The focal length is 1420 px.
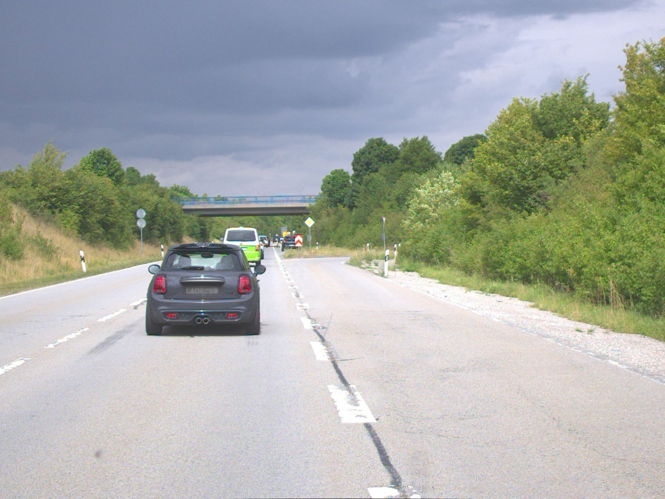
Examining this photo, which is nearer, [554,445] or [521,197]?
[554,445]

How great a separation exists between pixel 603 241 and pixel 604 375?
18.5 meters

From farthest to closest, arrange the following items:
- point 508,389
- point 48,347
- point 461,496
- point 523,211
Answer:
point 523,211, point 48,347, point 508,389, point 461,496

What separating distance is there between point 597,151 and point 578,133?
62.3 inches

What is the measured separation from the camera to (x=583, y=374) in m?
16.0

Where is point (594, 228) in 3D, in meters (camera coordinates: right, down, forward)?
(6.93, -0.55, 37.57)

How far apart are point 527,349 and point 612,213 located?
16300 mm

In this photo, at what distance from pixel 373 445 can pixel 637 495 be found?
2.68m

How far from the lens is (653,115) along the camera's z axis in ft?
129

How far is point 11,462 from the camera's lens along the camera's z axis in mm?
9783

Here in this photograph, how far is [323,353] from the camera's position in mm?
18997

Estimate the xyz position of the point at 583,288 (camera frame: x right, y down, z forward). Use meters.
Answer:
(6.67, 1.04, 37.83)

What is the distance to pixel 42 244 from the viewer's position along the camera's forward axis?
6999cm

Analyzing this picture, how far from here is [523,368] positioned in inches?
659

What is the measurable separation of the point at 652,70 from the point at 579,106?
34.9 feet

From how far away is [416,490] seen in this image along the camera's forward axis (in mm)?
8691

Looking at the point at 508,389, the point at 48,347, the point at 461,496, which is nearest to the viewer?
the point at 461,496

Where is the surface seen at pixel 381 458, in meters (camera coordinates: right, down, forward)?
(0.34, 1.45, 9.95)

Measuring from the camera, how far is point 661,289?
1073 inches

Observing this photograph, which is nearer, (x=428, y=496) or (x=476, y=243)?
(x=428, y=496)

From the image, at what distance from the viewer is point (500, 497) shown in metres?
8.45

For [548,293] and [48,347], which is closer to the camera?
[48,347]

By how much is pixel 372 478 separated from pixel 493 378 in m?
6.71
